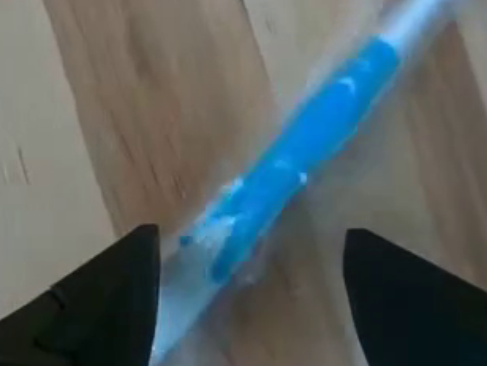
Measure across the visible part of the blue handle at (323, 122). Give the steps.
Physical size ≈ 5.4 cm
Opposite edges: (230, 230), (390, 46)
Size in the image = √((390 - 230)² + (230 - 46)²) = 244 px
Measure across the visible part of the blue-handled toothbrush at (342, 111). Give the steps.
Physical size ≈ 1.2 cm
Opposite edges: (317, 89), (358, 124)
Size in the image = √((358 - 317)² + (124 - 89)²) = 54 px
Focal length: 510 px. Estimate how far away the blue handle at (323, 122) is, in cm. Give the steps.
Depth = focal length · physical size / size in the image = 510 · 5.4 / 244 = 11.3 cm
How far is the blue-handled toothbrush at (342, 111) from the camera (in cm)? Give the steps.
Depth = focal length · physical size / size in the image = 510 · 1.2 / 54 = 11.3 cm
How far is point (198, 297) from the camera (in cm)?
11.5
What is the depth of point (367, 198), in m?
0.113
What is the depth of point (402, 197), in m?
0.112
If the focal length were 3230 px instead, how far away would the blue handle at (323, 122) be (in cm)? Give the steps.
Depth = focal length · physical size / size in the image = 3230 · 5.4 / 244 = 71.5 cm
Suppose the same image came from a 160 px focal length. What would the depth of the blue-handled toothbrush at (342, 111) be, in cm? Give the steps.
Depth = focal length · physical size / size in the image = 160 · 1.2 / 54 = 3.6 cm
